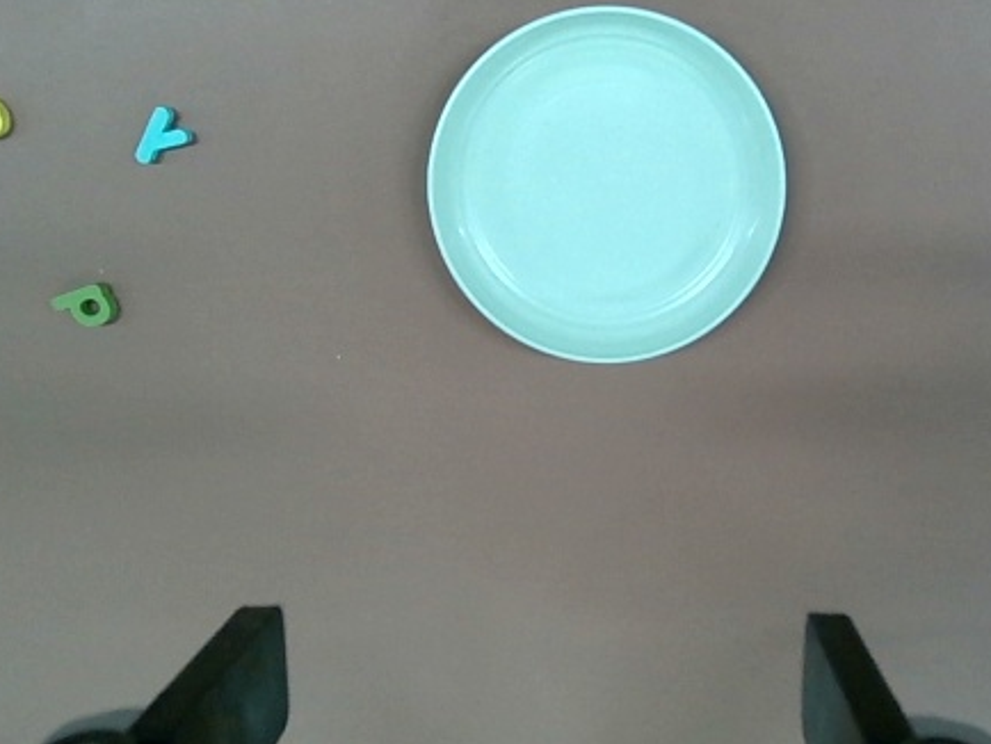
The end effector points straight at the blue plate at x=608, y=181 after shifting 1 cm to the right and 9 cm up.
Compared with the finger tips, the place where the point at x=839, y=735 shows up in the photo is lower.
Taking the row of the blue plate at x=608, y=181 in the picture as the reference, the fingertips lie below it.
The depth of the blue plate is 51 cm.
